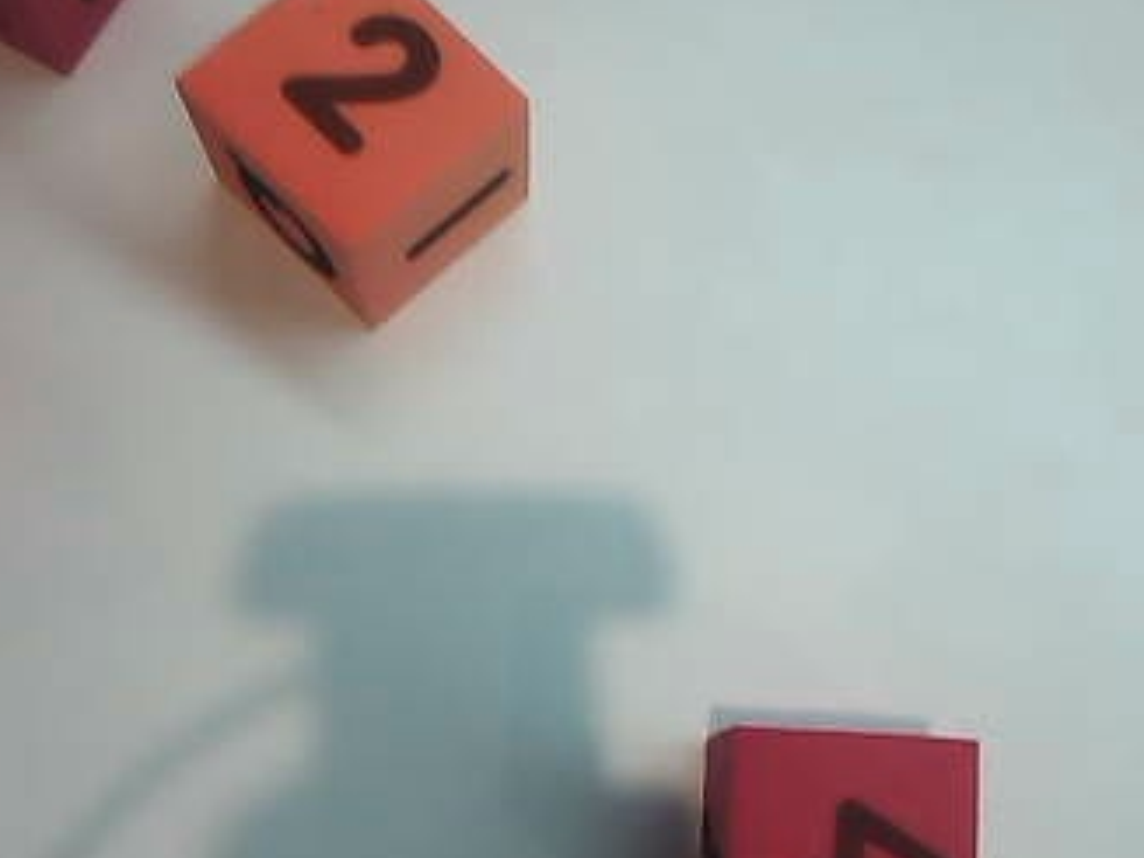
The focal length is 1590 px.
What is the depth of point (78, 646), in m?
0.345
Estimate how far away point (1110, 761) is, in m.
0.379
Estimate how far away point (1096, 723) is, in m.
0.381
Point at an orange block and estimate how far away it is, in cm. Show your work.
Location: (348, 113)
Endpoints: (253, 17), (475, 239)
Apparent size = √((475 - 253)² + (239 - 17)²) = 314 px
Physical size ≈ 6.6 cm
Depth = focal length × physical size / apparent size = 1590 × 6.6 / 314 = 33.4 cm
